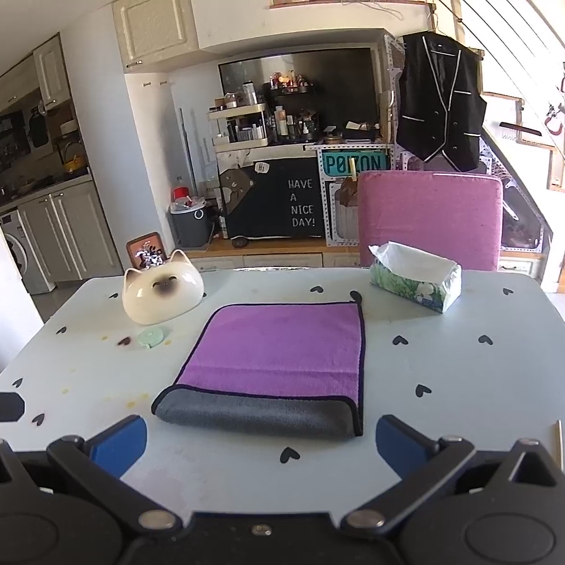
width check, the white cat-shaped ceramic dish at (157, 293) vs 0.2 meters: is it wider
No.

